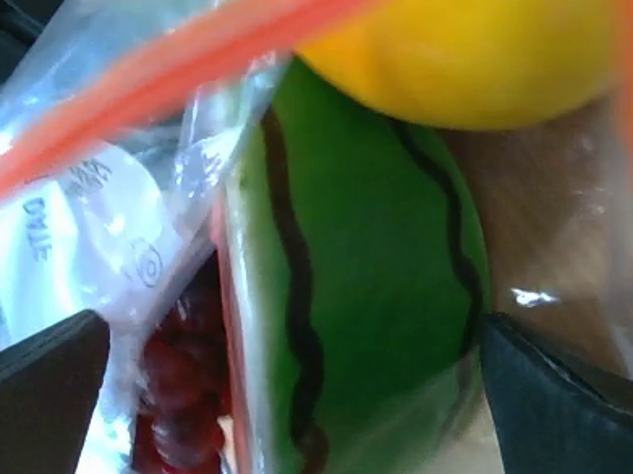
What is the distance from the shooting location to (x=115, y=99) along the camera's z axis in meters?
0.127

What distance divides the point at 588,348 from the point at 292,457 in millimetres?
66

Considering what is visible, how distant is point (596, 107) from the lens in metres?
0.122

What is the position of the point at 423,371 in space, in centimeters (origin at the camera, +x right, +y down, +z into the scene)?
(2.3, 2.9, 13.7)

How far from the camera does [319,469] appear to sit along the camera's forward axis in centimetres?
13.0

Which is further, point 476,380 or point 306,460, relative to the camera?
point 476,380

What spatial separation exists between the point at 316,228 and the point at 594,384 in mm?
55

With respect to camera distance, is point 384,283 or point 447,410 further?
point 447,410

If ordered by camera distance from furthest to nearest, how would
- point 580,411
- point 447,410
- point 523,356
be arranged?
point 447,410, point 523,356, point 580,411

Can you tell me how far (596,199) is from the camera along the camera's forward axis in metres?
0.125

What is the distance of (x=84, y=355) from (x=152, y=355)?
18 mm

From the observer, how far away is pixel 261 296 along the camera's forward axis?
0.384ft

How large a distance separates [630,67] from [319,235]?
61 millimetres

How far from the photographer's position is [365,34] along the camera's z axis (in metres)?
0.100

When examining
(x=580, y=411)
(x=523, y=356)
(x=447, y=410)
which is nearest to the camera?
(x=580, y=411)

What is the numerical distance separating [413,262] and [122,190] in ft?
0.207

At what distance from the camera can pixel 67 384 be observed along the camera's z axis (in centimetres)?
12.6

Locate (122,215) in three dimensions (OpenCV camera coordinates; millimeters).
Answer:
(-41, -4, 134)

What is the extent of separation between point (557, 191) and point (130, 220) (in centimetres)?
9.1

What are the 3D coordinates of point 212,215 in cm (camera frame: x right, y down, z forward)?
(-2.0, -0.4, 12.1)

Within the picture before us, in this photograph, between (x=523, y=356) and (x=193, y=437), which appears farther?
(x=193, y=437)

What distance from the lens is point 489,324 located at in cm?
14.1

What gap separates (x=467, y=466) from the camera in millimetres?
172
